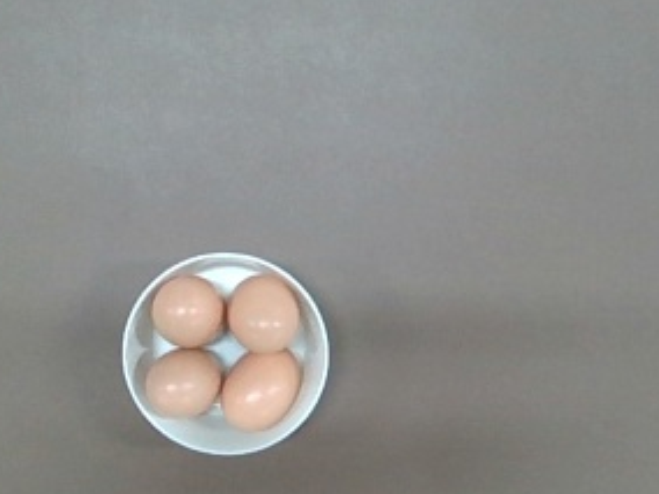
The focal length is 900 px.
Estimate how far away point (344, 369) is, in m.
0.57
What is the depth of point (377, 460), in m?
0.58
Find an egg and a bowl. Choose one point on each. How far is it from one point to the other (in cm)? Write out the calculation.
Egg: at (265, 304), depth ≈ 51.0 cm
Bowl: at (207, 432), depth ≈ 53.2 cm
Gap across the image ≈ 8.3 cm
Depth gap = 53.2 - 51.0 = 2.2 cm
Distance = √(gap across the image² + depth gap²) = √(8.3² + 2.2²) = 8.6 cm
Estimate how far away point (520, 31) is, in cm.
53.6
